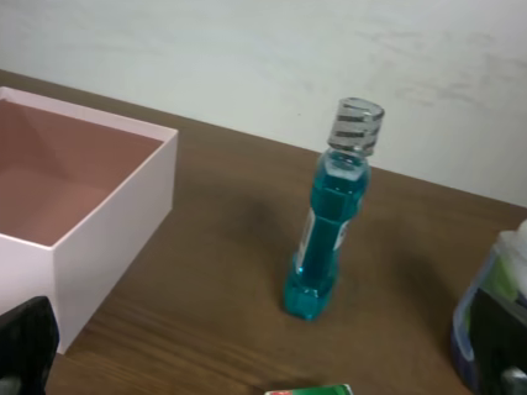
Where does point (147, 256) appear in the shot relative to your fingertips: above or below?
Above.
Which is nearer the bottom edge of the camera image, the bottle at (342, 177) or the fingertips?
The fingertips.
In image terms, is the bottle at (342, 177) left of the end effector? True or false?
False.
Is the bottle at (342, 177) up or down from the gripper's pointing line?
down
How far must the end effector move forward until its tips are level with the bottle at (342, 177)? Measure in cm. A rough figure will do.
17
